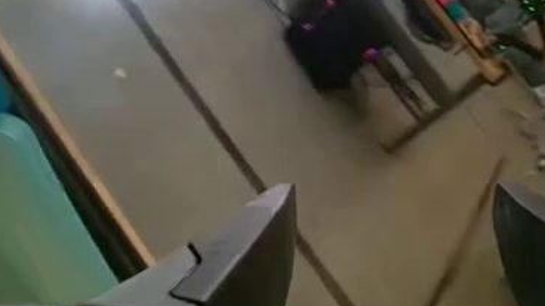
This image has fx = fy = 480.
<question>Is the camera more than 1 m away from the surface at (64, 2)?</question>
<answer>yep</answer>
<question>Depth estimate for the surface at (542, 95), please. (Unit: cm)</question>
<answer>388.8 cm</answer>
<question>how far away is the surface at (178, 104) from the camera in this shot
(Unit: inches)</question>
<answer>84.2 in</answer>
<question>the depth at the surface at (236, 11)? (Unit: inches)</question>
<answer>114.8 in</answer>
